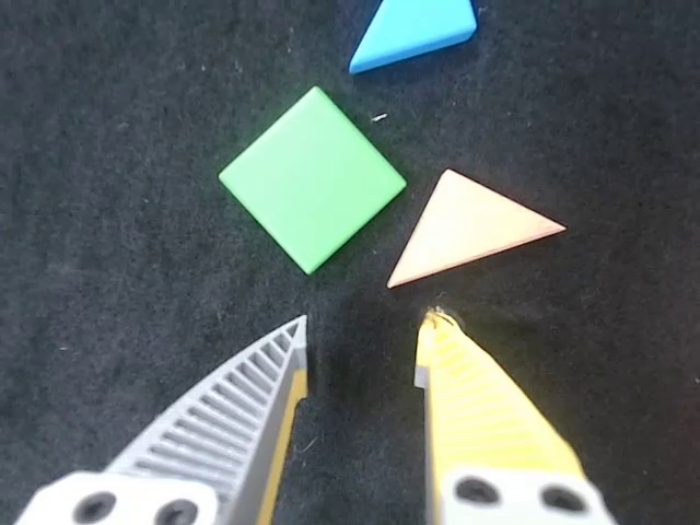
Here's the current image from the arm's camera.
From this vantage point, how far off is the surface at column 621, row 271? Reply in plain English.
Its depth is about 13.9 cm.
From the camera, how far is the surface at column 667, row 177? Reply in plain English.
The depth is 13.8 cm.
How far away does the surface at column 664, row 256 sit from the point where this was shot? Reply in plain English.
Its depth is about 13.8 cm.
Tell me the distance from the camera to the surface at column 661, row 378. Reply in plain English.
Close to 13.9 cm.
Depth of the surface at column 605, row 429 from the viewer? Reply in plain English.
The camera is 14.0 cm from the surface at column 605, row 429.
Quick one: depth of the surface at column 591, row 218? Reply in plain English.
That's 13.8 cm.
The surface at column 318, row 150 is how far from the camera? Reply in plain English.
Roughly 12.8 cm from the viewpoint.
